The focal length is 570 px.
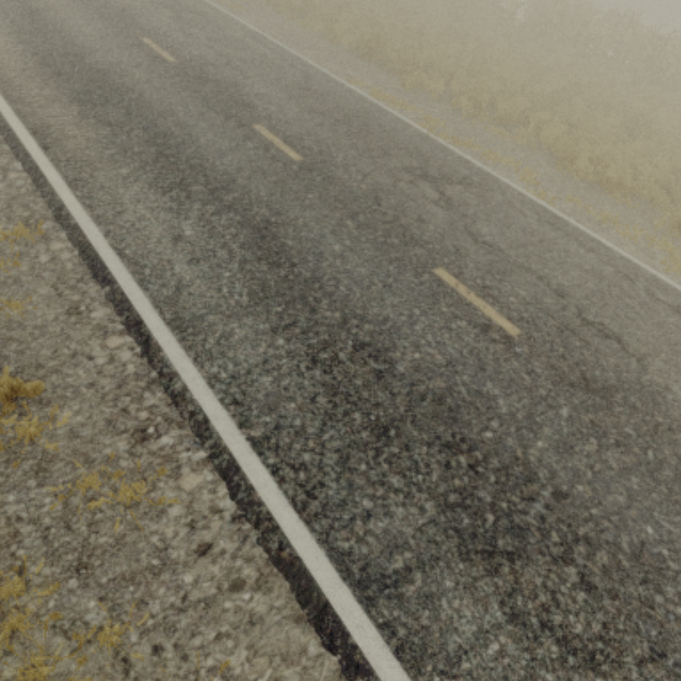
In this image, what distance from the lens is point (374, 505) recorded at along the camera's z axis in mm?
5139

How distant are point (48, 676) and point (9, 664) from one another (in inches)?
10.9

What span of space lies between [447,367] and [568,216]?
18.0ft

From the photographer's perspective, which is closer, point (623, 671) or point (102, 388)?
point (623, 671)

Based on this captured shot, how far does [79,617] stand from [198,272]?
3886mm

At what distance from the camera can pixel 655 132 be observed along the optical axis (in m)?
14.0

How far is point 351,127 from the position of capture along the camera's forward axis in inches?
440

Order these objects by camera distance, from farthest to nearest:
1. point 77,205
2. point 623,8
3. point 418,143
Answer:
point 623,8
point 418,143
point 77,205

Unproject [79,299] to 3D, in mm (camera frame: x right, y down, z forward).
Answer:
(-2969, -511, 6789)

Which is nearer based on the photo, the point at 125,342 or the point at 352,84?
the point at 125,342

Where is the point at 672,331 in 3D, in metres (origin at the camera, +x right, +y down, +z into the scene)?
(4.65, -0.14, 7.60)

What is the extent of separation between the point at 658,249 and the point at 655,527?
20.9 feet

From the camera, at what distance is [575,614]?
462 cm

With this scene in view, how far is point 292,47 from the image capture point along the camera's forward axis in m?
15.3

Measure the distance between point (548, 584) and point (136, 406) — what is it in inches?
160

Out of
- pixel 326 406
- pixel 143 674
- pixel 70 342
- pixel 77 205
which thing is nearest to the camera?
pixel 143 674

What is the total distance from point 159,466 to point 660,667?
436 centimetres

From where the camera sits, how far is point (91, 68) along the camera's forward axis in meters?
11.3

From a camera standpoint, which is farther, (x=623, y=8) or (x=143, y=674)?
(x=623, y=8)

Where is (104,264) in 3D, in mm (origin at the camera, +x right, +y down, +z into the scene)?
(-2850, -971, 7131)

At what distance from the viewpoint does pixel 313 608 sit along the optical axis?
15.1 ft

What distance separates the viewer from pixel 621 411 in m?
6.25

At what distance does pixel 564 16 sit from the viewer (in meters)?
20.4
